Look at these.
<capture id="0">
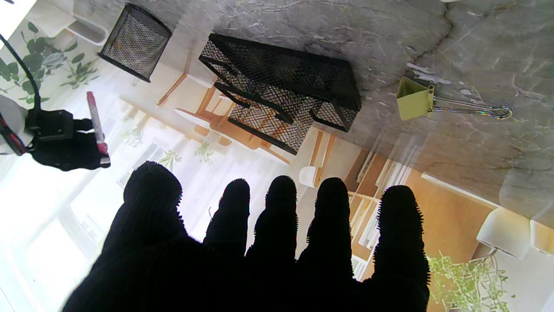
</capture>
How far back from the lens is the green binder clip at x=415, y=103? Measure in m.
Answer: Somewhere near 0.212 m.
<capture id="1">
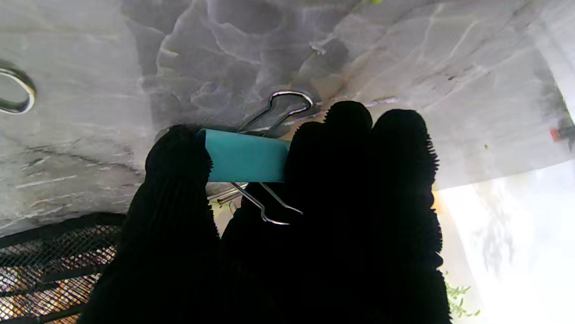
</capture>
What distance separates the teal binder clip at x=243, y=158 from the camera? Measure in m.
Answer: I'd say 0.109 m.
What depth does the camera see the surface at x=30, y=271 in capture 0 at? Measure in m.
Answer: The camera is 0.620 m from the surface at x=30, y=271 in capture 0.
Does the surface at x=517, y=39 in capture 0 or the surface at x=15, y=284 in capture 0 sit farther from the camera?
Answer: Looks like the surface at x=15, y=284 in capture 0.
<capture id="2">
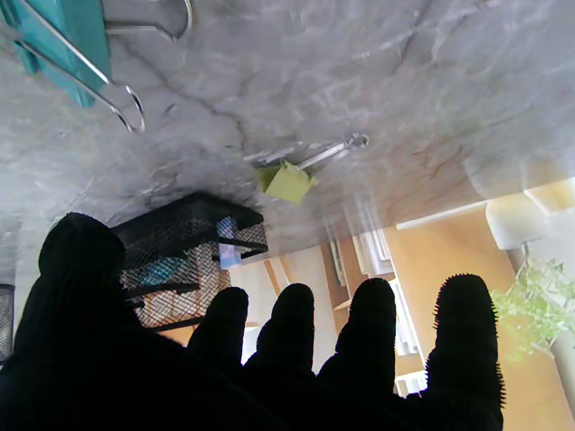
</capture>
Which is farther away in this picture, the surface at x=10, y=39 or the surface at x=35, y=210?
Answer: The surface at x=35, y=210 is further away.
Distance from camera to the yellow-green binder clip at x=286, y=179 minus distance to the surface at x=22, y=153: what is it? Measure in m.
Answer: Roughly 0.077 m farther from the camera.
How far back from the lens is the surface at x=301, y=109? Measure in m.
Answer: That's 0.190 m.
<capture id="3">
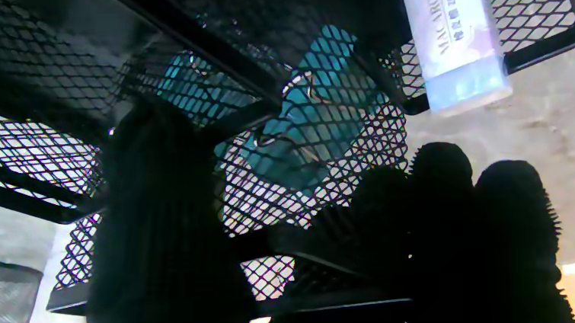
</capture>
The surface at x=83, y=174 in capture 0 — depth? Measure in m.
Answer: Somewhere near 0.720 m.
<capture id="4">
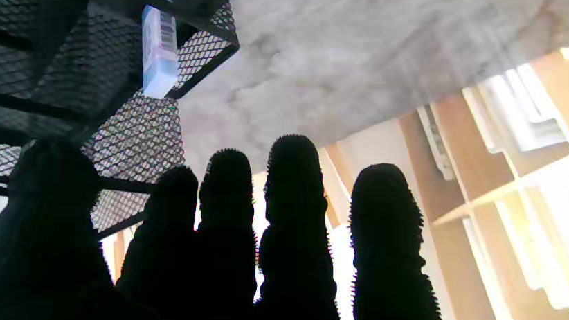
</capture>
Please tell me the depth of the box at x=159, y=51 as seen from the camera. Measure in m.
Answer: The box at x=159, y=51 sits about 0.167 m away.
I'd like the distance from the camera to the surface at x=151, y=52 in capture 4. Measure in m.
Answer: It's 0.169 m away.
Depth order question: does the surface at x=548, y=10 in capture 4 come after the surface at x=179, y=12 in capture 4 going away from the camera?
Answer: Yes
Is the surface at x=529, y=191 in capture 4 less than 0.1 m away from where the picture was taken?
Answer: No
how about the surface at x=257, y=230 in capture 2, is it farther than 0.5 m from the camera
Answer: No
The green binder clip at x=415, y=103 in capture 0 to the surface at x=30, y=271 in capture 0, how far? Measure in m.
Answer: That's roughly 0.944 m.
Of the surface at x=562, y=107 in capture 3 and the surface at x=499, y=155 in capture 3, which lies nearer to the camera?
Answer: The surface at x=562, y=107 in capture 3, by the look of it.
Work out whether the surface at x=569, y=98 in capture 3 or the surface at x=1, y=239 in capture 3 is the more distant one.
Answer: Farther: the surface at x=1, y=239 in capture 3
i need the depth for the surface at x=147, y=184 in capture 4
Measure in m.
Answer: Approximately 0.167 m.
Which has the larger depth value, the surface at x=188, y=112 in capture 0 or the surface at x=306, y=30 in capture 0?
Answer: I'd go with the surface at x=188, y=112 in capture 0.
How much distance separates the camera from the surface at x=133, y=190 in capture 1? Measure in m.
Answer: That's 0.173 m.
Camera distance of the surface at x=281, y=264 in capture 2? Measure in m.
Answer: That's 0.587 m.
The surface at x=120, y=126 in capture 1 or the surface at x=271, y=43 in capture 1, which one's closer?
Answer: The surface at x=271, y=43 in capture 1, by the look of it.
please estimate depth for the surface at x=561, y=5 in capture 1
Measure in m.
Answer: I'd estimate 0.090 m.
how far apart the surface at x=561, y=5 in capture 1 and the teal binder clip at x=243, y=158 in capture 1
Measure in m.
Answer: Estimated: 0.116 m.
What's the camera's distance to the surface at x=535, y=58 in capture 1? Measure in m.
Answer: I'd say 0.120 m.
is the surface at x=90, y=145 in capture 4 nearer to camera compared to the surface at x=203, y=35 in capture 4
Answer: Yes
